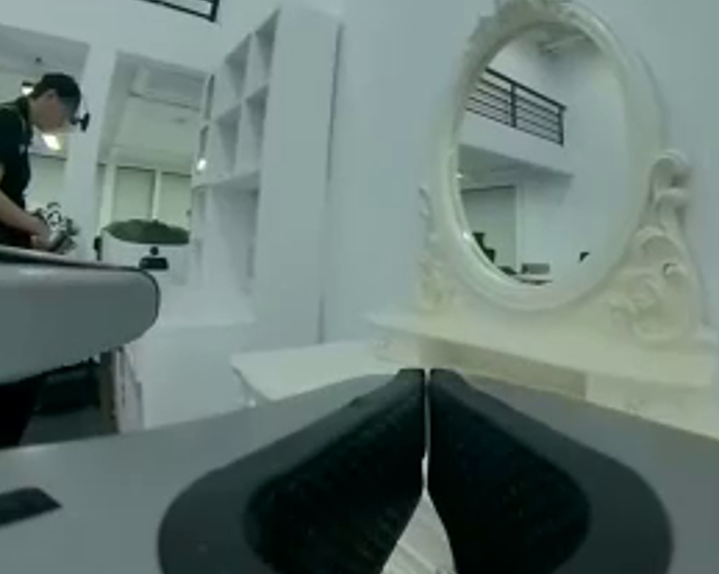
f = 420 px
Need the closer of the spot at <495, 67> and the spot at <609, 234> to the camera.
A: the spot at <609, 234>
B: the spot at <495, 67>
A
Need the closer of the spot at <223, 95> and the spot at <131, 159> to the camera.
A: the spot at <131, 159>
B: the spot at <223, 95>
B
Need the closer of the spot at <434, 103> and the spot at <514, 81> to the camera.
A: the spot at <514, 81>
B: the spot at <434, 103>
A
